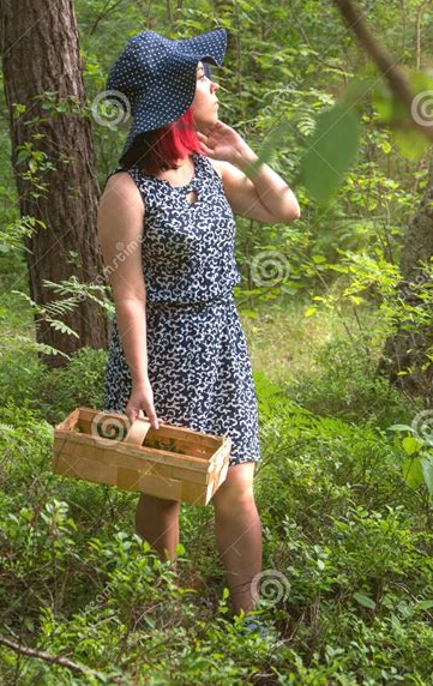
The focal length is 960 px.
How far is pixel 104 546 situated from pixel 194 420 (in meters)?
0.57

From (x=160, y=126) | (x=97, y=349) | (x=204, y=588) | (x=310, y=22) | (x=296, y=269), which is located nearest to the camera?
(x=160, y=126)

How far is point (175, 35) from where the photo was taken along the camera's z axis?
873cm

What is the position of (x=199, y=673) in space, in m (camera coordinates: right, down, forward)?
(-0.05, 0.96, 2.77)

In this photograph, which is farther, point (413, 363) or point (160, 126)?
point (413, 363)

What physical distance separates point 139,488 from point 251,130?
492cm

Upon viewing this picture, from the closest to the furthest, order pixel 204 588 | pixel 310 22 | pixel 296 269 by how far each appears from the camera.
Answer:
pixel 204 588, pixel 296 269, pixel 310 22

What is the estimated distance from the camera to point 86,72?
6.37 meters

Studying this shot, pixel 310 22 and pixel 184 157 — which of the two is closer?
pixel 184 157

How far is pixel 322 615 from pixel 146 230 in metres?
1.57

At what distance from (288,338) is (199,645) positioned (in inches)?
230

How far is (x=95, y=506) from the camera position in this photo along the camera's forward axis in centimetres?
422

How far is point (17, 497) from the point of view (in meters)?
3.90

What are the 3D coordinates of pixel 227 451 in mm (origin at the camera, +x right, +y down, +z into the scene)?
(38, 381, 3369)

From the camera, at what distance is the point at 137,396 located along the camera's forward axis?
3389mm

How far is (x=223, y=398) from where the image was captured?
12.0ft

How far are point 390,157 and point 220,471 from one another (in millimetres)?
7843

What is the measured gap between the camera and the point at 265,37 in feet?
38.4

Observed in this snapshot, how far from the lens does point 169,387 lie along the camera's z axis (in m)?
3.52

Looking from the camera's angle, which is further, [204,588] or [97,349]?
[97,349]

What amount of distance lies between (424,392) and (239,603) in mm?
3078

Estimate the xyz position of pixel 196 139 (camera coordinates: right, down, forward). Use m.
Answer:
(-0.07, -0.74, 3.53)

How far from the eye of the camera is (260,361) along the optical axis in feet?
25.5
